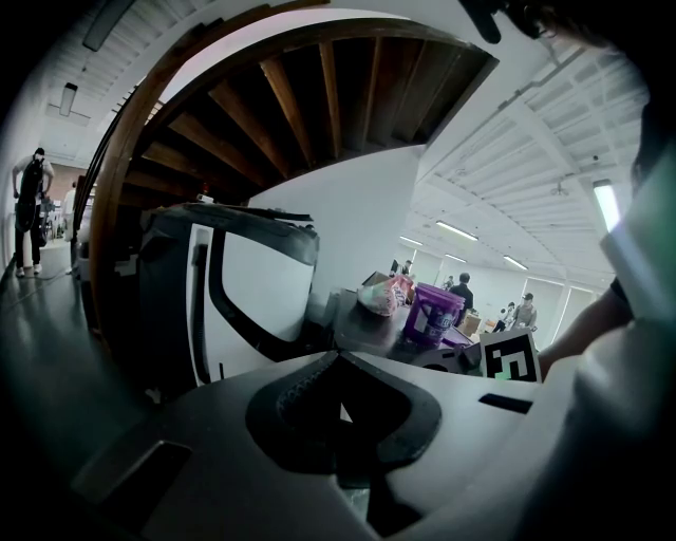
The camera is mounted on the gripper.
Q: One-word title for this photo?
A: Workshop
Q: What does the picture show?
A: A fisheye view from a gripper shows a bright indoor space with a curved wooden staircase, a purple bucket on a table, and several people in the background.
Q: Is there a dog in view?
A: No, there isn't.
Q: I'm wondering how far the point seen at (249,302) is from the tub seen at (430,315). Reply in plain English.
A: I'd say 21.0 in.
